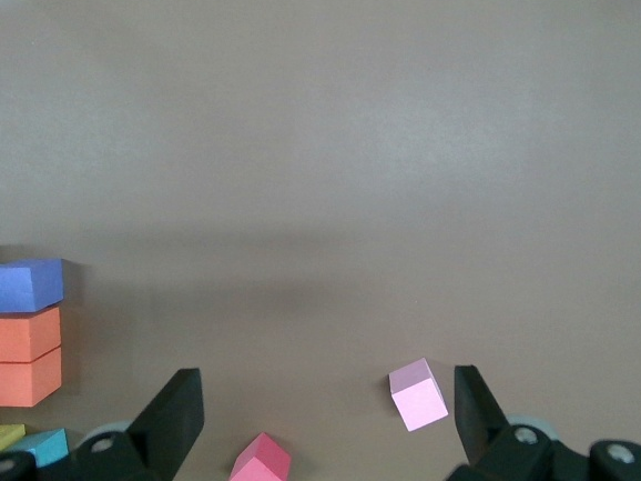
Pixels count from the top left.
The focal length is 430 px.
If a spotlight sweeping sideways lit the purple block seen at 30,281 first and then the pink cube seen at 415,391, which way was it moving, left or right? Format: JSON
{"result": "right"}

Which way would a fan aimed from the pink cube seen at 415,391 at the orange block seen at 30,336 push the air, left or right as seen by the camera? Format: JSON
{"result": "left"}

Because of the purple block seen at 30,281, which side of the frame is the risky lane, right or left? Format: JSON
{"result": "left"}

